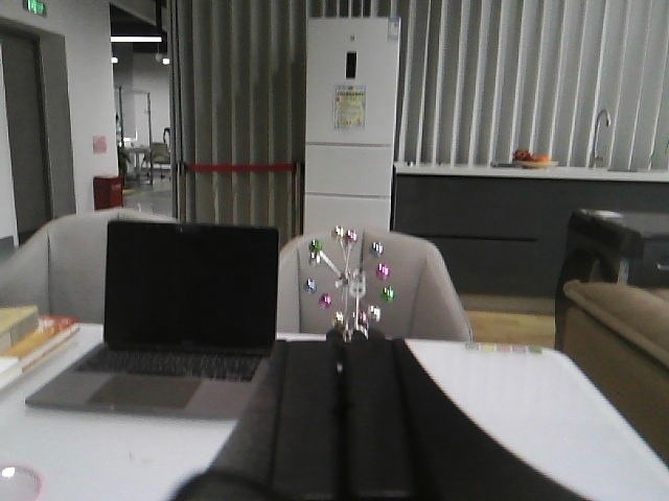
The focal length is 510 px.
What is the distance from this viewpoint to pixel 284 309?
3.450 feet

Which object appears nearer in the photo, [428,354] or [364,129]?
[428,354]

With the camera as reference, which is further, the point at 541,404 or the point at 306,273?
the point at 306,273

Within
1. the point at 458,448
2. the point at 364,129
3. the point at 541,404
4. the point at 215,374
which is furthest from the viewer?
the point at 364,129

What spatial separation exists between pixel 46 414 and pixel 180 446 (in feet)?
0.653

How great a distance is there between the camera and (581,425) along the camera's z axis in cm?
67.5

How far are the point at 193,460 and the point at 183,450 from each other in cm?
2.6

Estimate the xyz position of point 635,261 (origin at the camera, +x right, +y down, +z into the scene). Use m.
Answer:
(0.955, 0.072, 1.632)

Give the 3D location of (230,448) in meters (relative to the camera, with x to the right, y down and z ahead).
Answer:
(-0.016, 0.033, 0.080)

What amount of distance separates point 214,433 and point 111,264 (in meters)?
0.385

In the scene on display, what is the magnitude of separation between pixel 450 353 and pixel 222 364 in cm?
38.2

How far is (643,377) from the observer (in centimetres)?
123.8

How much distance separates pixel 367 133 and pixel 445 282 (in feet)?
7.174

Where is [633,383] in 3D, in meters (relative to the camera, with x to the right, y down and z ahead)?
(0.742, 0.356, 1.272)

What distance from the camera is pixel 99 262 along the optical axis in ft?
4.114

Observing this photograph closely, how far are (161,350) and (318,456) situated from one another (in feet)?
2.745

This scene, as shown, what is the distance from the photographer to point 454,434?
8.2cm

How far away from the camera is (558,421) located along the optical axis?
0.685m

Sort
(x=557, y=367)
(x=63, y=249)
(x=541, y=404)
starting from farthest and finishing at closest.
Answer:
(x=63, y=249) > (x=557, y=367) > (x=541, y=404)

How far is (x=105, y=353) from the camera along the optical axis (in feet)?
2.748

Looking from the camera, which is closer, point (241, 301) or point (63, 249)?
point (241, 301)

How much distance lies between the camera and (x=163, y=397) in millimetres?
703

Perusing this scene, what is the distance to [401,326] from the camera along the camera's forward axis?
1.075 metres
